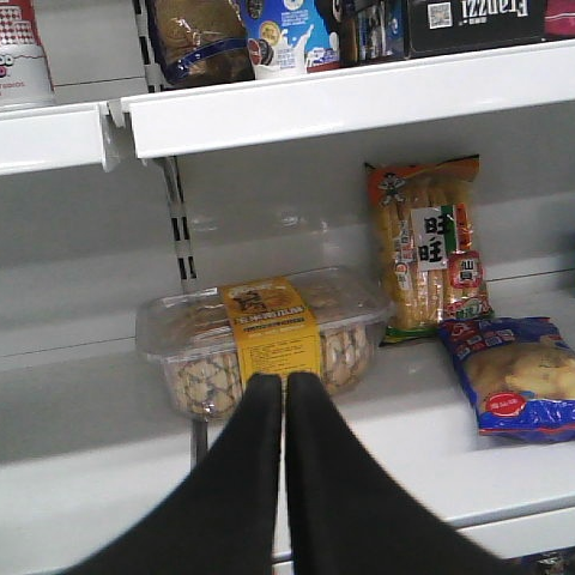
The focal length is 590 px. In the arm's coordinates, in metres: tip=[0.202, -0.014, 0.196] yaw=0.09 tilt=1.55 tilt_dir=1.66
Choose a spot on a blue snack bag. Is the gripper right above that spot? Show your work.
Blue snack bag: pixel (533, 377)
Going straight down, the gripper lands: below the picture
Offset right in the picture: about 0.190 m
Offset up in the picture: about 0.321 m
Picture right, in the arm's axes = (cos(yaw), sin(yaw)) = (cos(0.09), sin(0.09)) = (0.996, 0.090)
Picture up, in the arm's axes = (-sin(yaw), cos(yaw)) = (-0.090, 0.996)
Move = offset right * picture right + offset up * picture up = 0.190 * (0.996, 0.090) + 0.321 * (-0.090, 0.996) = (0.160, 0.337) m
Target = tip + move = (0.202, -0.014) + (0.160, 0.337) = (0.362, 0.323) m
Length of the move = sqrt(0.160^2 + 0.337^2) = 0.373 m
Lined up (within 0.02 m)? 0.373 >= 0.02, so no
